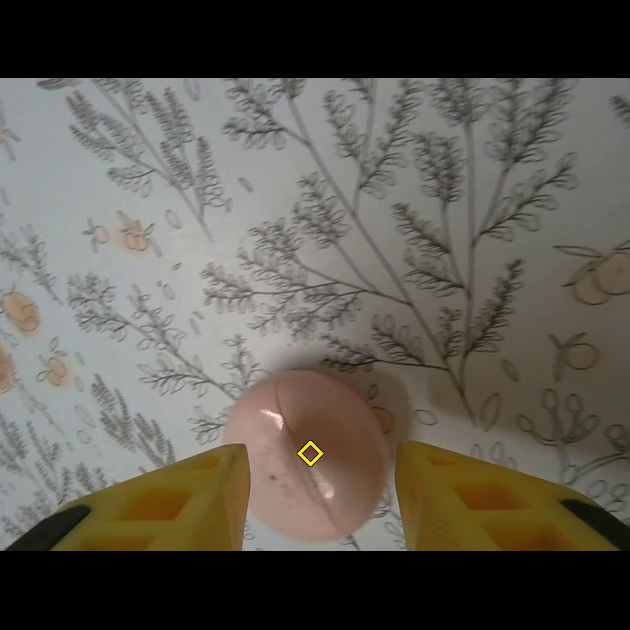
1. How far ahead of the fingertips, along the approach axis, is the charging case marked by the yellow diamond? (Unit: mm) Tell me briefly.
About 10 mm.
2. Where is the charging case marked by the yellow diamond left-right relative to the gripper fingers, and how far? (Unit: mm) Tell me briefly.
Estimate: 3 mm left.
